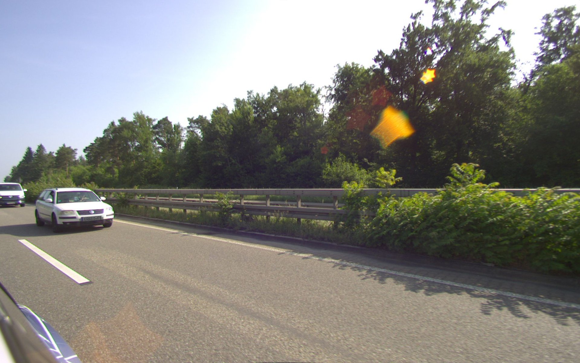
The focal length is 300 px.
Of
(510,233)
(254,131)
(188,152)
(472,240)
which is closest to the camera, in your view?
(510,233)

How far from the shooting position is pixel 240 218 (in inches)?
428

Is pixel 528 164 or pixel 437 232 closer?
pixel 437 232

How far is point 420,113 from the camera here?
27.6 m

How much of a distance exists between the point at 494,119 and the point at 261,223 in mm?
26547

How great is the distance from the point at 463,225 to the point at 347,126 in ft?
152

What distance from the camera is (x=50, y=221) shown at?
1175 cm

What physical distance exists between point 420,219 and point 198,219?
8025 mm

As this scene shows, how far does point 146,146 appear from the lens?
79.9 m

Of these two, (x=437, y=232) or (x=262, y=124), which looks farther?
(x=262, y=124)

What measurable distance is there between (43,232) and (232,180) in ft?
129

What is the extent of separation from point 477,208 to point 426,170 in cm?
2800

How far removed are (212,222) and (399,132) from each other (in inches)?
941

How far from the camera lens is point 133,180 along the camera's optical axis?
7602cm

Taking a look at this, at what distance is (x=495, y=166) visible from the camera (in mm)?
27064

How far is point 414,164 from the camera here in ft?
108

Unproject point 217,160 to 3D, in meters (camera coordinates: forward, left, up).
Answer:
(48.94, 11.06, 3.17)

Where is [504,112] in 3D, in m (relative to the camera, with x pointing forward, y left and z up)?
(27.01, -19.60, 5.94)

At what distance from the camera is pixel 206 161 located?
48490 mm

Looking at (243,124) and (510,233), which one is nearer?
(510,233)

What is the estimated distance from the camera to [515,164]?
26113mm

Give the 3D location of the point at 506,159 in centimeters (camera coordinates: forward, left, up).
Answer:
(2642, -1936, 175)

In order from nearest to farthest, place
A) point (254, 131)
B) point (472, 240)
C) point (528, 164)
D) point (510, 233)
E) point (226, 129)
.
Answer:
point (510, 233)
point (472, 240)
point (528, 164)
point (226, 129)
point (254, 131)
